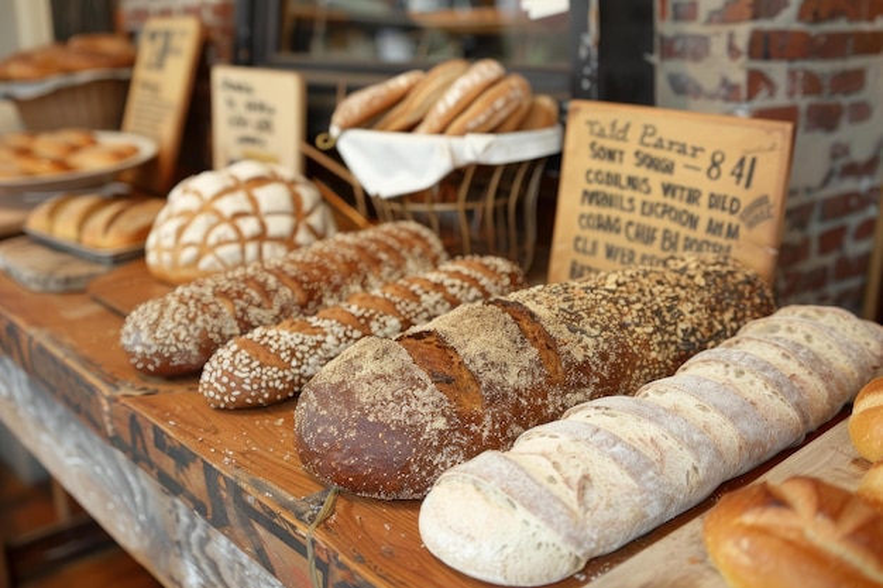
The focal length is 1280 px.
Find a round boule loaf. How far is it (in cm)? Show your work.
Position in the image: (234, 220)
Edges: (145, 246), (320, 196)
Span in pixels = √((320 - 145)² + (246 - 196)²) = 182 px
Physical span ≈ 21.0 cm
Distance from the camera = focal length · physical span / span in pixels = 1280 · 21.0 / 182 = 147.7 cm
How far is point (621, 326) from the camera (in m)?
1.150
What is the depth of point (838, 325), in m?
1.146
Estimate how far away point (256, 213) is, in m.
1.476
